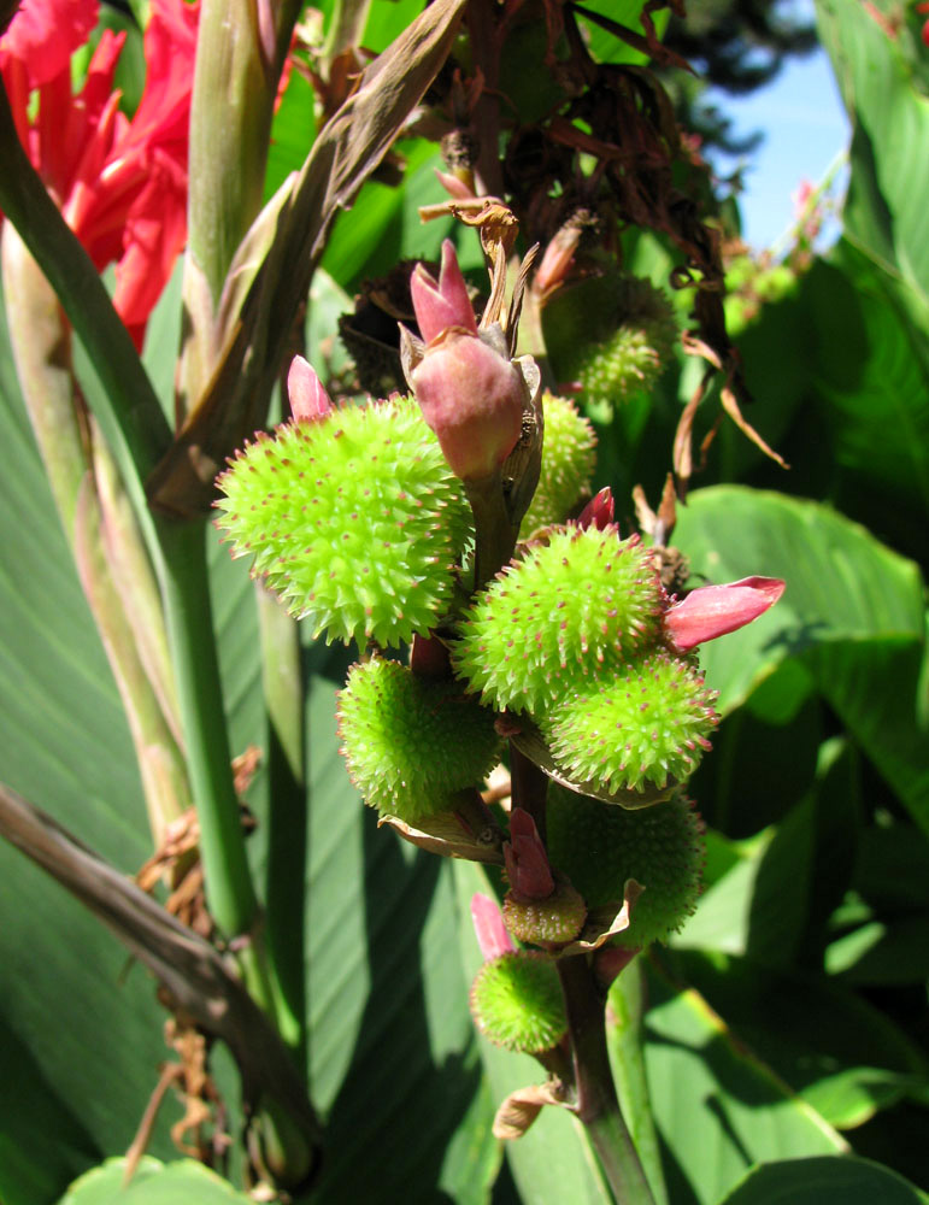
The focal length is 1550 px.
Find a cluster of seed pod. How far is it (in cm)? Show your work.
Position in the image: (591, 659)
Edges: (516, 563), (680, 780)
Span in the image = sqrt((680 - 516)^2 + (780 - 563)^2) = 272 px
Real span ≈ 3.1 cm
Distance from the camera = focal length * real span / span in the image = 1550 * 3.1 / 272 = 17.7 cm
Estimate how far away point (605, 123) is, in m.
0.256
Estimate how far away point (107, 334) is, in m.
0.255
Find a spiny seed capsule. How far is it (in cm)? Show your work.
Position in the image: (352, 521)
Edges: (251, 444), (448, 598)
Span in the image = sqrt((448 - 251)^2 + (598 - 444)^2) = 250 px
Real span ≈ 2.8 cm
Distance from the camera = focal length * real span / span in the image = 1550 * 2.8 / 250 = 17.4 cm
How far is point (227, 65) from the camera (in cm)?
24.5
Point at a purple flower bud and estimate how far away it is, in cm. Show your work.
Position in the image: (470, 403)
Edges: (450, 330), (489, 475)
Span in the image = sqrt((489 - 450)^2 + (475 - 330)^2) = 150 px
Real span ≈ 1.7 cm
Distance from the camera = focal length * real span / span in the image = 1550 * 1.7 / 150 = 17.6 cm
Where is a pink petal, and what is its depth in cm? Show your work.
Position in the image: (721, 609)
Edges: (668, 630), (783, 583)
Span in the image = sqrt((783 - 668)^2 + (630 - 583)^2) = 124 px
Real span ≈ 1.5 cm
Distance from the camera = focal length * real span / span in the image = 1550 * 1.5 / 124 = 18.8 cm
